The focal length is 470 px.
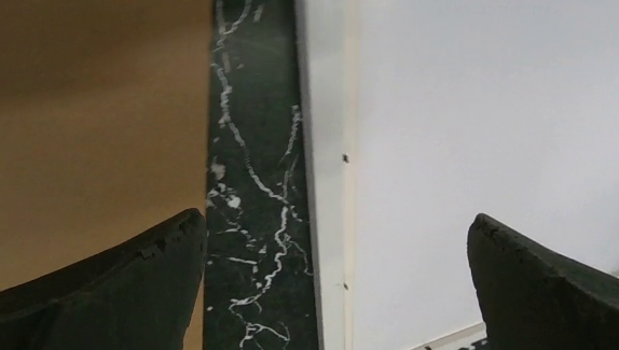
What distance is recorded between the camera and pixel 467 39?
0.22 meters

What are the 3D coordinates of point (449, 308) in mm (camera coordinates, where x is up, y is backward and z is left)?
(-109, -374, -114)

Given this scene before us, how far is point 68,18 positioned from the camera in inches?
6.48

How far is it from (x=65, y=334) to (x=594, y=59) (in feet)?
0.95

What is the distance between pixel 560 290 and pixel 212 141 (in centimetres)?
16.2

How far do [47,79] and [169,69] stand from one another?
0.04m

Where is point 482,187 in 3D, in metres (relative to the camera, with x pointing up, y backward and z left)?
(-0.008, -0.297, -0.113)

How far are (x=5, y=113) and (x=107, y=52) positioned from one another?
0.143 feet

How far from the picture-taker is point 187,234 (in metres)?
0.13

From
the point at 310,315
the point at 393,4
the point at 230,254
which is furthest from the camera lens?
the point at 310,315

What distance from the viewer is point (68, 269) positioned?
0.10m

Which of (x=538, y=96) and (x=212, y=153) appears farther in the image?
(x=538, y=96)

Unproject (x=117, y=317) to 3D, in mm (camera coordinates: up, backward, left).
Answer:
(-28, -94, 37)

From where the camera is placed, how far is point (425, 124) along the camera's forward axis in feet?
0.81

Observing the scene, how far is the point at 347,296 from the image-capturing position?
313 mm

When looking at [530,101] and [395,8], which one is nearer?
[395,8]

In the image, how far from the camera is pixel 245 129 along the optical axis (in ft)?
0.71

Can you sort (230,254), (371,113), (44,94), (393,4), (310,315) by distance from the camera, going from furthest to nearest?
(310,315) > (230,254) > (371,113) > (393,4) > (44,94)

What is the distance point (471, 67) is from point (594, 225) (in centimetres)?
23.5

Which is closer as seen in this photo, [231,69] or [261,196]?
[231,69]

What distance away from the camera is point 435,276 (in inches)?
13.35

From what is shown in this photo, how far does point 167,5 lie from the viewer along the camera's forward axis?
0.563 feet

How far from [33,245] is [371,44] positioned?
176 millimetres
